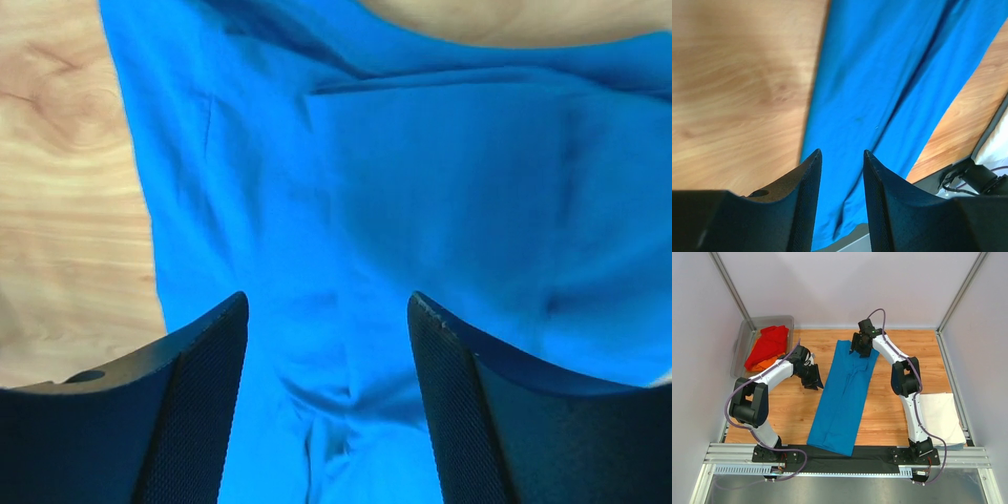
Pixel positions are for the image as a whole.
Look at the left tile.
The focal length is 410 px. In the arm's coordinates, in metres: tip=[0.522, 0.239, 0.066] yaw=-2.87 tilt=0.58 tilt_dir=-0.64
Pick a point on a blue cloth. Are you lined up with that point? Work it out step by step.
Blue cloth: at (399, 189)
Going straight down, the gripper lands at: (358, 266)
Offset right in the image ~ 0.016 m
Offset up in the image ~ 0.036 m
Image right, in the arm's axes = (cos(yaw), sin(yaw)) = (cos(-2.87), sin(-2.87)) = (-0.963, -0.268)
Image up, in the arm's axes = (-sin(yaw), cos(yaw)) = (0.268, -0.963)
Move = offset right * image right + offset up * image up = 0.016 * (-0.963, -0.268) + 0.036 * (0.268, -0.963) = (-0.006, -0.039) m
Goal = tip + move = (0.522, 0.239) + (-0.006, -0.039) = (0.516, 0.200) m
Length of the move = sqrt((-0.006)**2 + (-0.039)**2) = 0.039 m
Lined up (within 0.02 m)? 0.039 >= 0.02, so no
